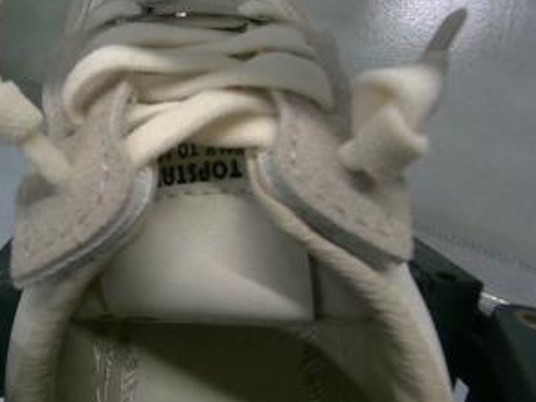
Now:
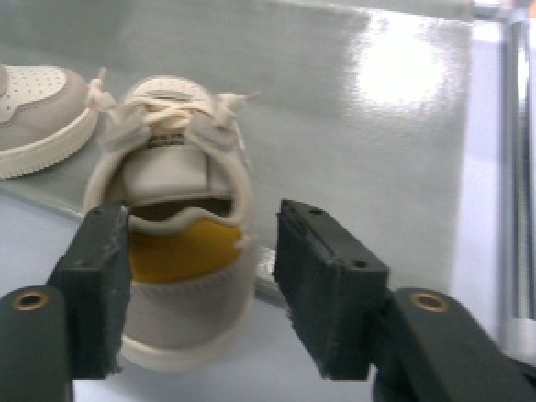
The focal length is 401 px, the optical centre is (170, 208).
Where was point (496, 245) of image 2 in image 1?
out of view
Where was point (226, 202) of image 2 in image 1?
moved
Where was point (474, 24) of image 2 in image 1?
out of view
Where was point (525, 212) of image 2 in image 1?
out of view
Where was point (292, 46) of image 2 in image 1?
out of view
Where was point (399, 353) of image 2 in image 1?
on the gripper
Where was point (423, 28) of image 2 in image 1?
out of view
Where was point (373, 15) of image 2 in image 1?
out of view
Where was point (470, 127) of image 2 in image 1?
out of view
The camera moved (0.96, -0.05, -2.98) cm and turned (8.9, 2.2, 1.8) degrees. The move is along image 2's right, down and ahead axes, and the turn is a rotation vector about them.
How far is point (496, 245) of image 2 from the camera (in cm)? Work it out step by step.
Match in image 1: out of view, so can't triangulate
Depth ≈ 18.9 cm
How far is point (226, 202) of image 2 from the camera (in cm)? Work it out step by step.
Match in image 1: it moved, so can't triangulate
Depth ≈ 13.6 cm
